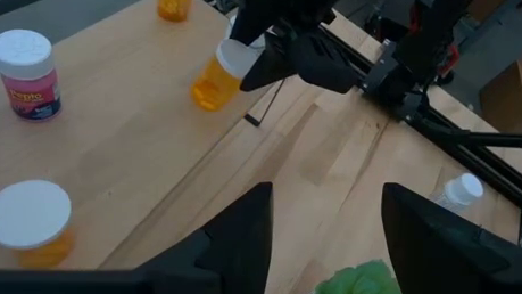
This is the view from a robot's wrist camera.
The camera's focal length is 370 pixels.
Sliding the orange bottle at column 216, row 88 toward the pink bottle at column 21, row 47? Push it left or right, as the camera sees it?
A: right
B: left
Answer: B
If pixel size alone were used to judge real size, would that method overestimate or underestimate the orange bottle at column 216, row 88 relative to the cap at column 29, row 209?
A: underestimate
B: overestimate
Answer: A
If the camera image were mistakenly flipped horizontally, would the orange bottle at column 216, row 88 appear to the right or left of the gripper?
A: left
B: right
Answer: B
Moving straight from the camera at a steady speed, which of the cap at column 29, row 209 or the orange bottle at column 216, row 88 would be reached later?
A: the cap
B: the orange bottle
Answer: B
